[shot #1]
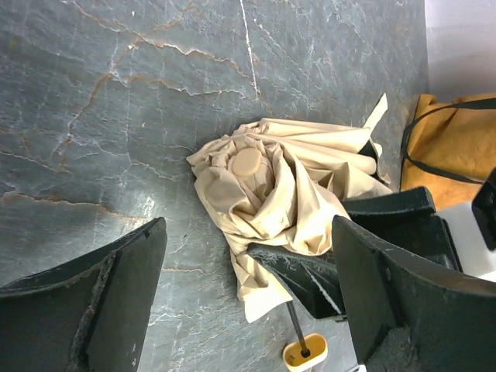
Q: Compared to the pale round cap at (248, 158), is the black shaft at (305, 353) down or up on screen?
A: Down.
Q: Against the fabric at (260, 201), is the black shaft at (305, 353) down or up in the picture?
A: Down.
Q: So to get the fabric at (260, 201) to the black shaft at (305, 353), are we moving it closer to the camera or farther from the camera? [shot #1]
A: Farther.
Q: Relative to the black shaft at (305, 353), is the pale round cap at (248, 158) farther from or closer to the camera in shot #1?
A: Closer.
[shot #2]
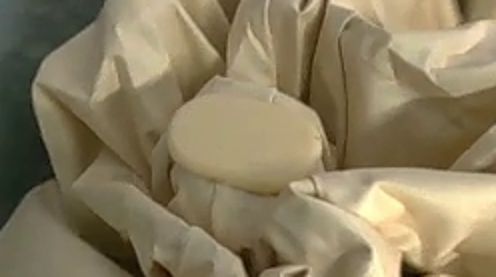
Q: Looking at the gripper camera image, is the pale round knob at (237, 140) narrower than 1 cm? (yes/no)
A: No.
